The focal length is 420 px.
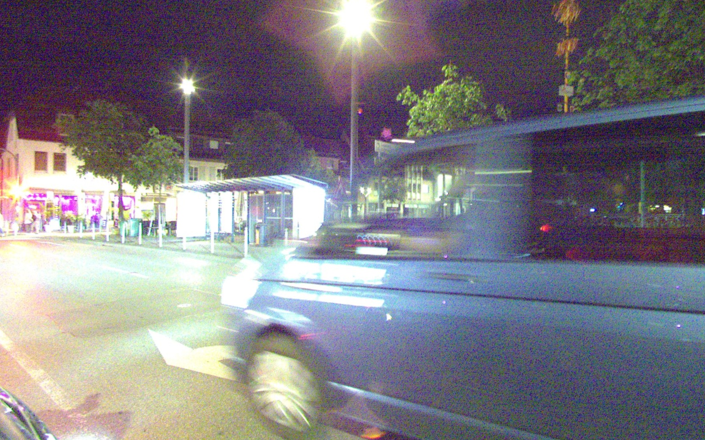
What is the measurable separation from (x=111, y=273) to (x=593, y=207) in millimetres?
10821

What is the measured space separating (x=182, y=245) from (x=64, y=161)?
74.9 ft

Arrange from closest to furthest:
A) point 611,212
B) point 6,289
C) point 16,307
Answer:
point 611,212
point 16,307
point 6,289

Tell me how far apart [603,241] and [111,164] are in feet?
93.5

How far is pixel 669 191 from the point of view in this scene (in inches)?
63.4

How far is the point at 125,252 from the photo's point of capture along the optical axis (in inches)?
645

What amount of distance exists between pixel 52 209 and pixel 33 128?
6807mm

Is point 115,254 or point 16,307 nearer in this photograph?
point 16,307

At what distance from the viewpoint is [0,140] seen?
44857 millimetres

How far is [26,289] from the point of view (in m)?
8.33

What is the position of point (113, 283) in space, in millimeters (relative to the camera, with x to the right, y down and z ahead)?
(-4893, 1270, 8778)

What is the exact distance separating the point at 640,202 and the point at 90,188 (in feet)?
133

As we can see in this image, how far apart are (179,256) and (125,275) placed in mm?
5040

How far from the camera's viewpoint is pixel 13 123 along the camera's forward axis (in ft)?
120

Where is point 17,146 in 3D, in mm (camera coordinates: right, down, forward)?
(-26915, -5799, 34264)

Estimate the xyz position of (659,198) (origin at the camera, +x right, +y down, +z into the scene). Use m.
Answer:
(1.20, -0.08, 1.62)

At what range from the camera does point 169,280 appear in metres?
9.22

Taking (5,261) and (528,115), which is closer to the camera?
(528,115)

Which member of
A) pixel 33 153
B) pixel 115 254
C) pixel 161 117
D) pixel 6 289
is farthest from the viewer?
pixel 161 117

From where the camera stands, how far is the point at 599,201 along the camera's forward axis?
171 centimetres

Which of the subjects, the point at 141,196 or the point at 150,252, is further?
the point at 141,196

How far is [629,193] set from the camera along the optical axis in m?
1.60

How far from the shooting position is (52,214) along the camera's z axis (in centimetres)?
3372
